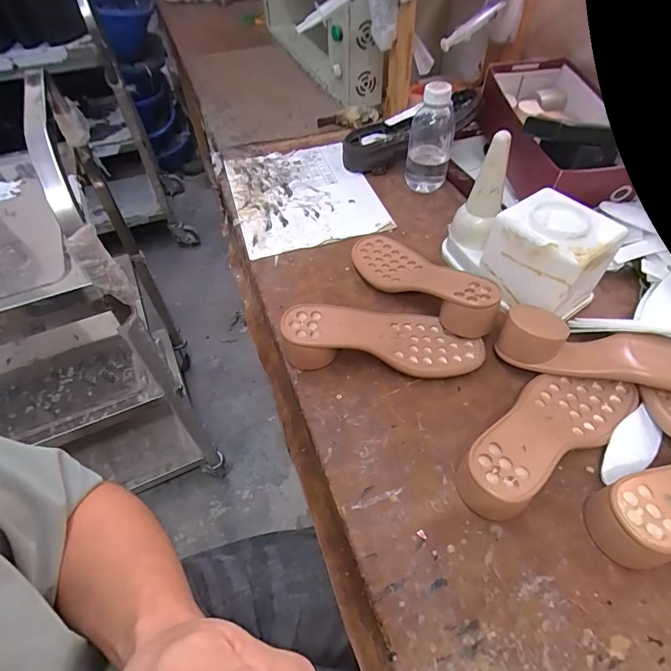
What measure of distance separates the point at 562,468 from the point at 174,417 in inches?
34.85

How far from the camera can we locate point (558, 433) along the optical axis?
1.307 ft

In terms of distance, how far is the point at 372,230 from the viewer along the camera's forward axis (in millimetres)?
635

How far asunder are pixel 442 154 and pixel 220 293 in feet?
3.373

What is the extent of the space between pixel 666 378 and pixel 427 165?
0.457 m

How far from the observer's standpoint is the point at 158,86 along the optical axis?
163.5 cm

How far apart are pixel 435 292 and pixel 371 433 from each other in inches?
7.14

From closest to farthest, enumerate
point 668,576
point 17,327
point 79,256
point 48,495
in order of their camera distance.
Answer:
point 48,495 < point 668,576 < point 79,256 < point 17,327

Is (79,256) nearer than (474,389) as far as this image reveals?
No

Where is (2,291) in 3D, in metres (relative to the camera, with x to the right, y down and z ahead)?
(-0.434, -0.058, 0.533)

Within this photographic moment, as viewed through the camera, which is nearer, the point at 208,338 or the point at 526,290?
the point at 526,290

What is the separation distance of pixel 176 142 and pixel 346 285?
186.0cm

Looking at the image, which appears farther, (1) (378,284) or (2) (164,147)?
(2) (164,147)

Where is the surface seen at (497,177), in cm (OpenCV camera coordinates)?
(19.6, -19.1, 49.4)

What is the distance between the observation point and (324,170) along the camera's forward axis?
751 mm

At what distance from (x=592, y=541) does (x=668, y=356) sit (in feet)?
0.703

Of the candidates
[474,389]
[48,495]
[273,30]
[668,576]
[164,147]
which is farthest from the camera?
[164,147]

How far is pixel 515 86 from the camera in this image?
71.3 cm

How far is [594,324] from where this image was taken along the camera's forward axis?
1.582ft

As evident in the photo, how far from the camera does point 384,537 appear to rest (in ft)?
1.195

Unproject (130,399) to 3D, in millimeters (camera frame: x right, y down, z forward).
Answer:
(-366, 115, 730)

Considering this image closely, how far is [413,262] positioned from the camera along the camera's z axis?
569 mm

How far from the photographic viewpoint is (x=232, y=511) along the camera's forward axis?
41.25 inches
